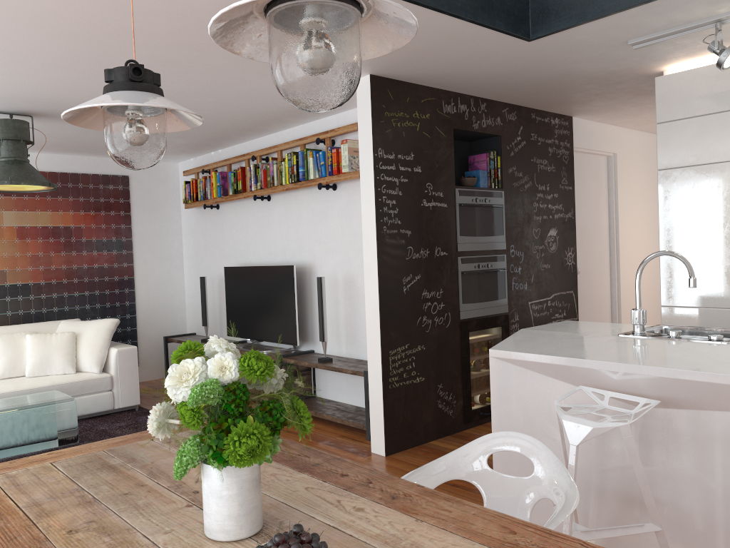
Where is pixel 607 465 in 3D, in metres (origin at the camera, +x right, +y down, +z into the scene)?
(1.02, 0.81, 2.67)

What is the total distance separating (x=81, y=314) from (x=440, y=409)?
421 cm

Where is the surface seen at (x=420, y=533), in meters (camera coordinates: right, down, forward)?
(0.12, 0.56, 1.38)

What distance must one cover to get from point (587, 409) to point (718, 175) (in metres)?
2.31

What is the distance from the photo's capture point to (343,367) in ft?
15.9

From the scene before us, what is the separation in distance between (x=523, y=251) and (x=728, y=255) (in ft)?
5.23

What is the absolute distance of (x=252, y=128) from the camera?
5.65 metres

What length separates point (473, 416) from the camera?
475cm

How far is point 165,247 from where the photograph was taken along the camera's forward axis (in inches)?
289

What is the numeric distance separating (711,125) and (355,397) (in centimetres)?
324

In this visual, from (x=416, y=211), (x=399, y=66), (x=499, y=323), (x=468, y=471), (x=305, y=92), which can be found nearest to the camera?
(x=305, y=92)

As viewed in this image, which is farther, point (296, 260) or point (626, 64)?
point (296, 260)

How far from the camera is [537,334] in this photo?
325 centimetres

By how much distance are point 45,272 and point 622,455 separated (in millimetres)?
5865

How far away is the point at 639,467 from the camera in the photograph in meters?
2.26

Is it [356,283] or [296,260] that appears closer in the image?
[356,283]

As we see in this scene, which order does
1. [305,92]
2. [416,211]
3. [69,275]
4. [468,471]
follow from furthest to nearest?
[69,275], [416,211], [468,471], [305,92]

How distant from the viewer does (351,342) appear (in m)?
5.23

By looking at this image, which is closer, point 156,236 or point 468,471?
point 468,471

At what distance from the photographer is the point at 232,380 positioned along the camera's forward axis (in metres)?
1.35

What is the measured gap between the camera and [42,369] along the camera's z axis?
538 centimetres

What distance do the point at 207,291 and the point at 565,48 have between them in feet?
15.4

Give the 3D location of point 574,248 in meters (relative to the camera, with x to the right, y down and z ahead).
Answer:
(1.90, -0.23, 5.73)
